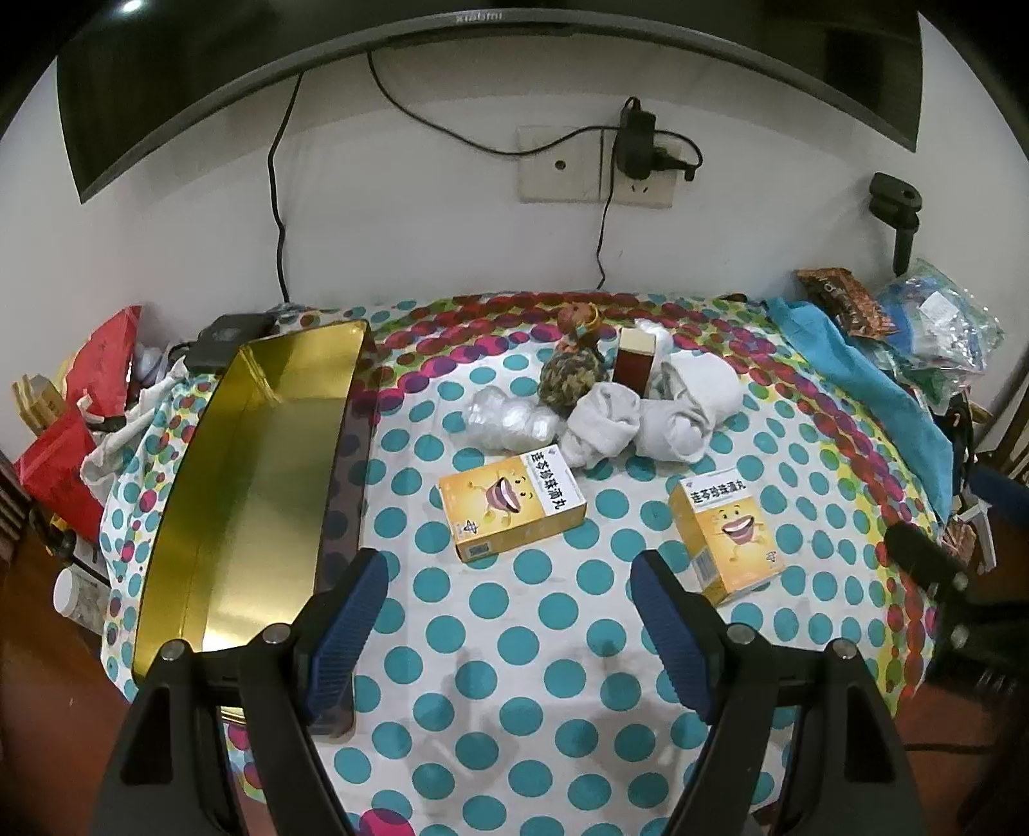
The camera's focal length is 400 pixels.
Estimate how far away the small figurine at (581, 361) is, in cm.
31.7
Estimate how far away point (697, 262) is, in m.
0.410
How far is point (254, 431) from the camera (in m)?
0.328
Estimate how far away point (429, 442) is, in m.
0.314
